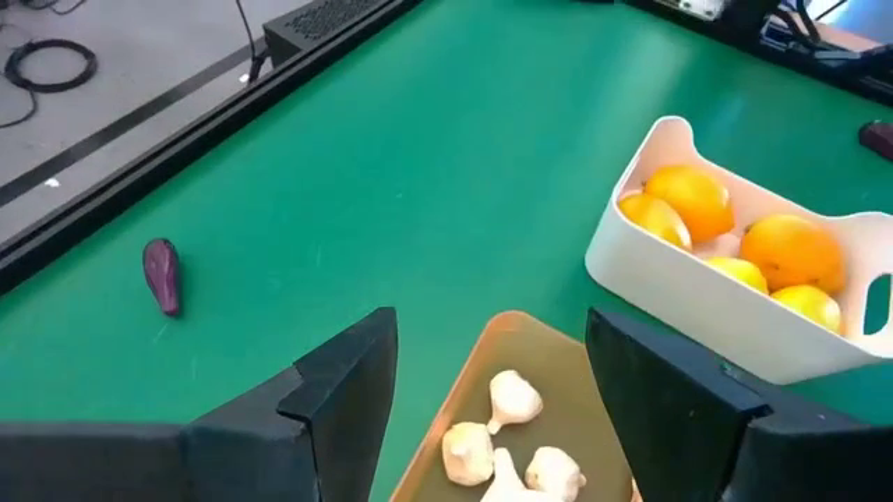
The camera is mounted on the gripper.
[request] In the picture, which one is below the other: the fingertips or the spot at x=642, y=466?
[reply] In the picture, the spot at x=642, y=466 is below the fingertips.
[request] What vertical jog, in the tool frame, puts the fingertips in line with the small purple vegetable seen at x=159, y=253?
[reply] Shift 51 millimeters down.
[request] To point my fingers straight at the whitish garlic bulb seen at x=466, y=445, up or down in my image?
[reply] Down.
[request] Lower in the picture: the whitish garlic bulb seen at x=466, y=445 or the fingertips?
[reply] In the picture, the whitish garlic bulb seen at x=466, y=445 appears lower than the fingertips.
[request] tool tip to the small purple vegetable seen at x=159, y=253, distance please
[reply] About 298 millimeters.
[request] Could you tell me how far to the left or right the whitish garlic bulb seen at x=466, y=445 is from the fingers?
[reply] 1 millimeter left.
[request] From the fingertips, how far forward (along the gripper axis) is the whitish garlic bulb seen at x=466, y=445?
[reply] About 113 millimeters.
